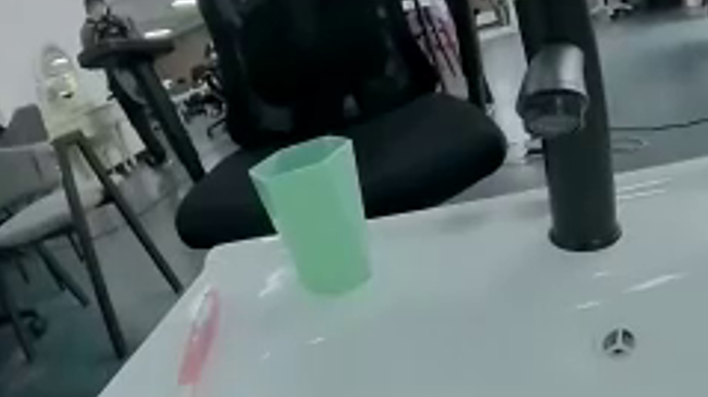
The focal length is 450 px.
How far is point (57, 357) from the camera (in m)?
1.266
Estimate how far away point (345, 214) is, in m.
0.274
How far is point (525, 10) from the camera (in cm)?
21.0
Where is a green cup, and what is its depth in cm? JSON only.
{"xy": [312, 211], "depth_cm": 26.8}
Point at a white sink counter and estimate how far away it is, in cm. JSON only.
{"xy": [416, 330], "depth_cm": 23.6}
